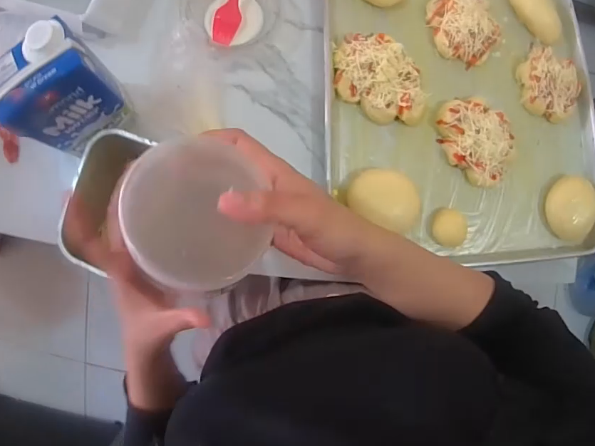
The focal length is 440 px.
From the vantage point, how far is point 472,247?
0.522 m

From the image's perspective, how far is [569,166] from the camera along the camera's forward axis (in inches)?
20.99

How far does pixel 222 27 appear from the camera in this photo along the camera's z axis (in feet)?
1.559

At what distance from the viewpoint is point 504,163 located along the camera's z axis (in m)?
0.508

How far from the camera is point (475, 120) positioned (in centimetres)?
49.0

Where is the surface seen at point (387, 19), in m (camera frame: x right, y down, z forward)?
(0.123, -0.263, 0.524)

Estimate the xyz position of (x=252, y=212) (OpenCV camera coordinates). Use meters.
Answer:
(-0.024, -0.006, 0.235)

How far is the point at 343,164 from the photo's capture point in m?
0.523

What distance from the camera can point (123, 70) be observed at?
49.9cm

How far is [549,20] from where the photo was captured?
0.508m

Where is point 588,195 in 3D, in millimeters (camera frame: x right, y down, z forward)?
(399, -21, 505)

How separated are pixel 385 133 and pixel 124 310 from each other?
0.364 metres

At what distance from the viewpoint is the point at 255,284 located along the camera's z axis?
55.9 cm
